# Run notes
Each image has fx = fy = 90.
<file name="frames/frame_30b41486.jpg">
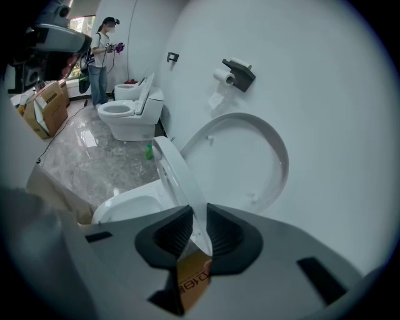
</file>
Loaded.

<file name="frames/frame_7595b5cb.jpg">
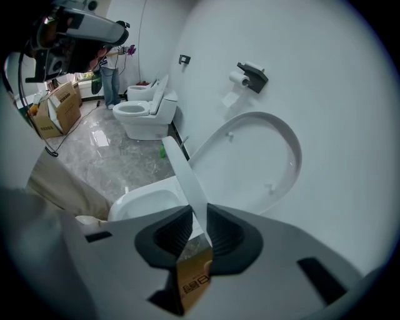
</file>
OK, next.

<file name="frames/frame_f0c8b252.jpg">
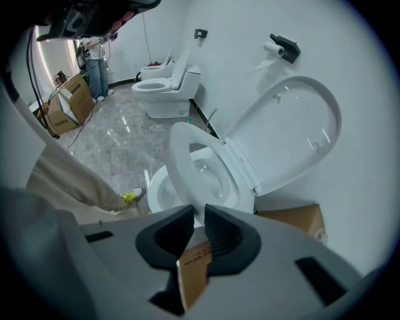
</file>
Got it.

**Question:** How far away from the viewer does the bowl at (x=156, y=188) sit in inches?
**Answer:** It's about 15.2 in away.

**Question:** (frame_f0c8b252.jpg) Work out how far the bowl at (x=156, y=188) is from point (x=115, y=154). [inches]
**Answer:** Approximately 33.2 in.

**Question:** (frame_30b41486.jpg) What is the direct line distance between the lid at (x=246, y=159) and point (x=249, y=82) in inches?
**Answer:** It comes to 15.2 in.

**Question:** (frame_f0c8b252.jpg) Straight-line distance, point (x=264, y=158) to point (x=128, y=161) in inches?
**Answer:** Close to 43.9 in.

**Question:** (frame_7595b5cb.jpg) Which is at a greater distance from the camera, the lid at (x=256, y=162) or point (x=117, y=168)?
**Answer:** The more distant is point (x=117, y=168).

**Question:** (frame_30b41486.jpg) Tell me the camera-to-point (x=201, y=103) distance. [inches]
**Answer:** Around 26.1 in.

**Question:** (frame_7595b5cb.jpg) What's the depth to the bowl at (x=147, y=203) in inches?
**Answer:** It's 20.1 in away.

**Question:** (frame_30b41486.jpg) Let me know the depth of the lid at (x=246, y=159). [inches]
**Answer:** 10.7 in.

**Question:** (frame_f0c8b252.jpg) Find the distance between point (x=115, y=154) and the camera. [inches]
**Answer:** 31.9 in or so.

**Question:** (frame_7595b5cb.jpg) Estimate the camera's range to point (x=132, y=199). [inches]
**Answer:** About 16.2 in from the camera.

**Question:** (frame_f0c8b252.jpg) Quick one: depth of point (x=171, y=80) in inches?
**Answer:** Point (x=171, y=80) sits about 37.4 in away.

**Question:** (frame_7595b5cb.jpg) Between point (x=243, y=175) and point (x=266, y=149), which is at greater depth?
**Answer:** Point (x=243, y=175), it's more distant.

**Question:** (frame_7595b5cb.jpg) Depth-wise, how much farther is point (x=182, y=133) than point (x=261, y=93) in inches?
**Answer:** 34.9 in, approximately.

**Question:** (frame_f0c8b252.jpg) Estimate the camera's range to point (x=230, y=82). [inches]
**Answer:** Maybe 27.7 in.

